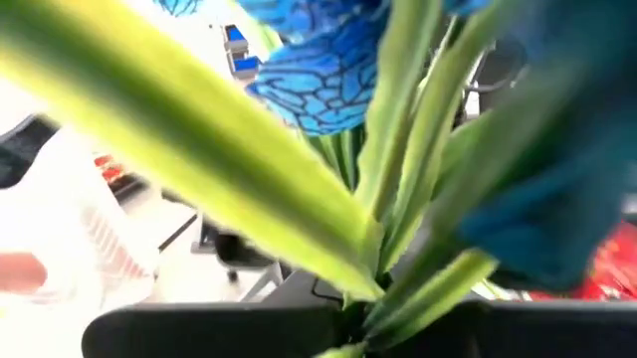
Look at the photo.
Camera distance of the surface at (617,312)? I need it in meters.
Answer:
0.03 m
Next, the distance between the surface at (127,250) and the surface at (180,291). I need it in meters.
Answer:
0.41 m
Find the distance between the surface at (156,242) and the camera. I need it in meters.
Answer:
2.41 m
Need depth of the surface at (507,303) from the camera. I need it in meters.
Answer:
0.03 m
